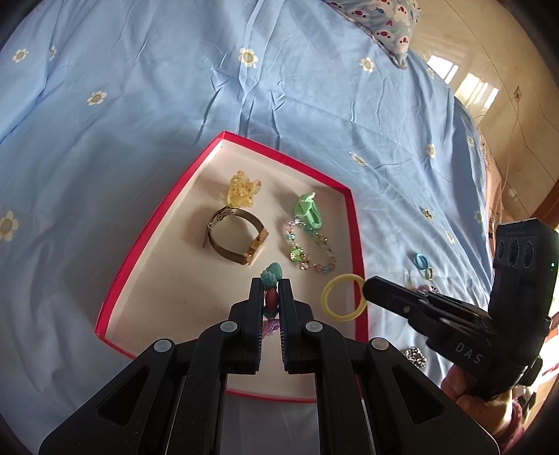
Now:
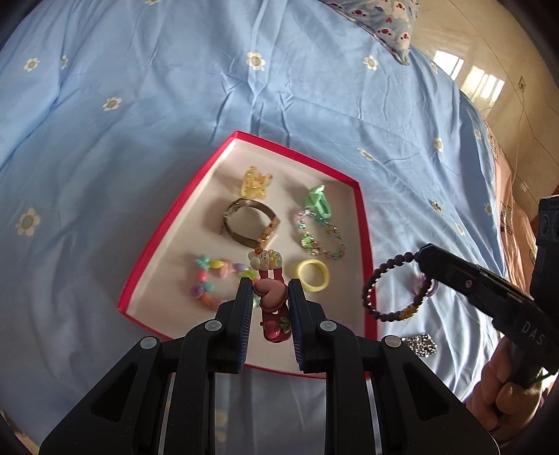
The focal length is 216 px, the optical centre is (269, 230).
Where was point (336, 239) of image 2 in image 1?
[326, 252]
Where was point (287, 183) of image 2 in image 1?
[276, 189]
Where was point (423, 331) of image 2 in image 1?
[412, 345]
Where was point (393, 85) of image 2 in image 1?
[388, 89]
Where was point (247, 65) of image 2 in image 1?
[239, 61]
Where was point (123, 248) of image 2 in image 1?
[100, 261]
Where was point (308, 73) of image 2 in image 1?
[302, 72]
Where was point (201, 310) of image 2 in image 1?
[184, 332]
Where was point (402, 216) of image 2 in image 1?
[394, 224]
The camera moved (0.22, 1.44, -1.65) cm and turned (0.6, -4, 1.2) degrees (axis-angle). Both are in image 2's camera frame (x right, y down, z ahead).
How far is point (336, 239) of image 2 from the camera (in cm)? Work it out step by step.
Match in image 1: (326, 252)
Lens distortion: small
Without the rotation = (326, 252) rotated by (-0.6, 4, -1.2) degrees = (343, 253)
Shift in y = 253 - 239 = 14 px
Pixels from centre = 253 - 230 = 23 px
Depth = (focal length × move down - pixels from centre × move ahead) / shift = (216 × 1.44 - 23 × (-1.65)) / 14 = (311.04 - (-37.95)) / 14 = 348.99 / 14 = 24.9 cm
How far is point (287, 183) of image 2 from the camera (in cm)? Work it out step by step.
Match in image 1: (276, 189)
Lens distortion: small
Without the rotation = (276, 189) rotated by (-0.6, 4, -1.2) degrees = (290, 191)
Shift in y = 191 - 183 = 8 px, too small to triangulate
Depth ≈ 29.9 cm
